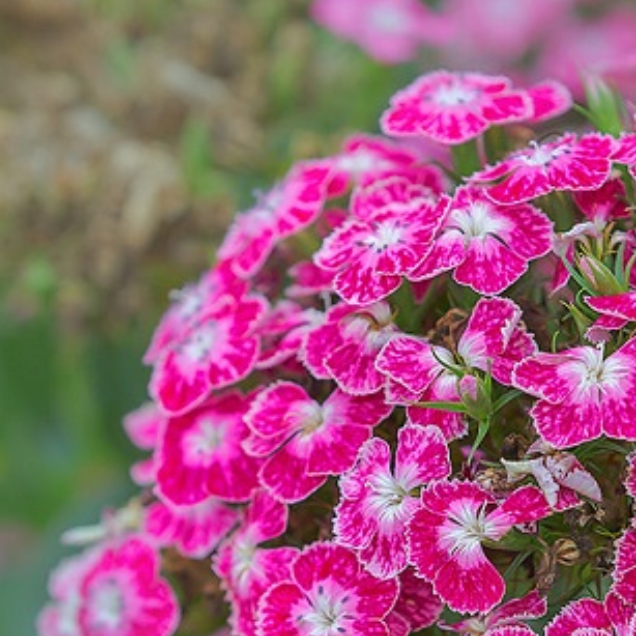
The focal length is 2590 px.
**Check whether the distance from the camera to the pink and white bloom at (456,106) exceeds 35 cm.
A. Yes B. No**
B

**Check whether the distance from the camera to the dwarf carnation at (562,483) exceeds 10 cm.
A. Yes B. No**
A

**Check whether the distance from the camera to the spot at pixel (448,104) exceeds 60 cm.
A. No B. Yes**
A

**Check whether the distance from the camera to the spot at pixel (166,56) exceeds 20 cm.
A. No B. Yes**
B

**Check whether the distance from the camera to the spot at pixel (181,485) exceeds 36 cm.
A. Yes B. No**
B

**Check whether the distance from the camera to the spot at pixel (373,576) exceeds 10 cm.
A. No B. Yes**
B

